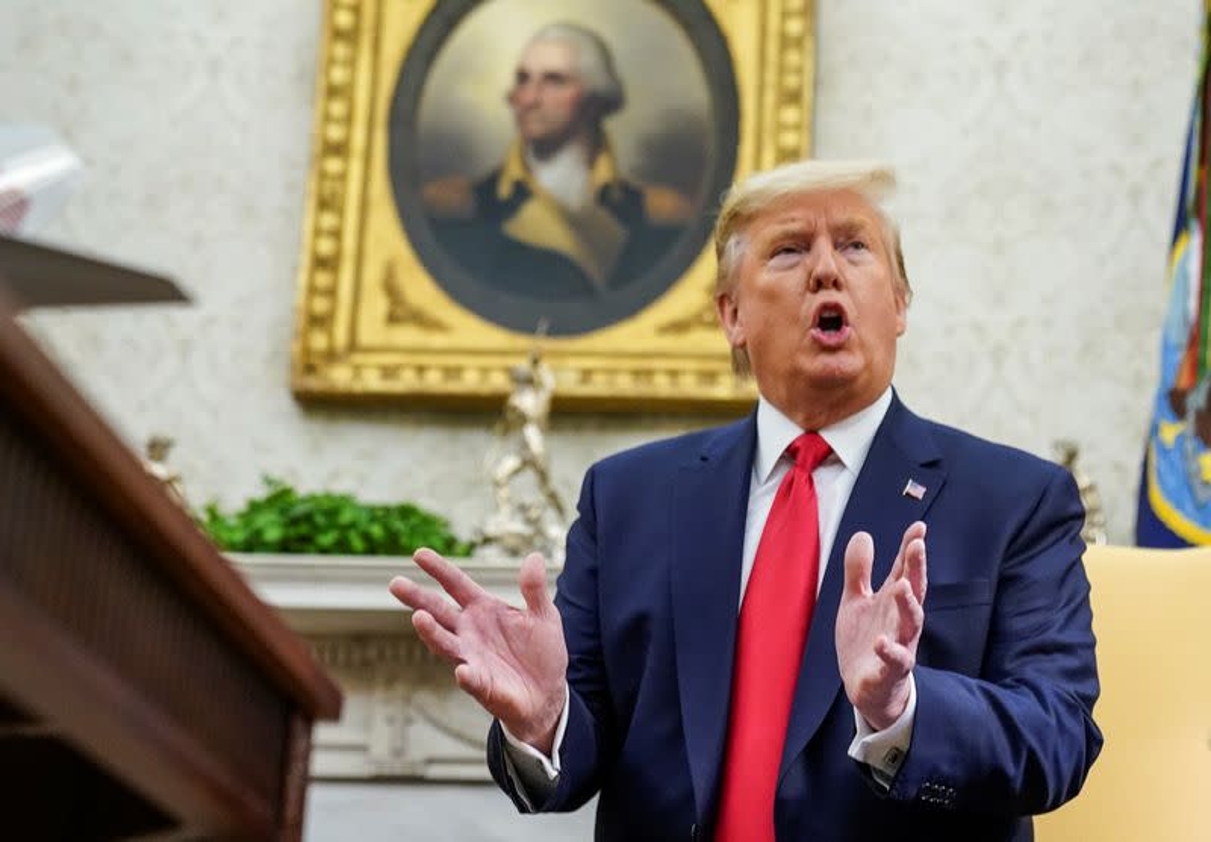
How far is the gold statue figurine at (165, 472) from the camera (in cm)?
471.9
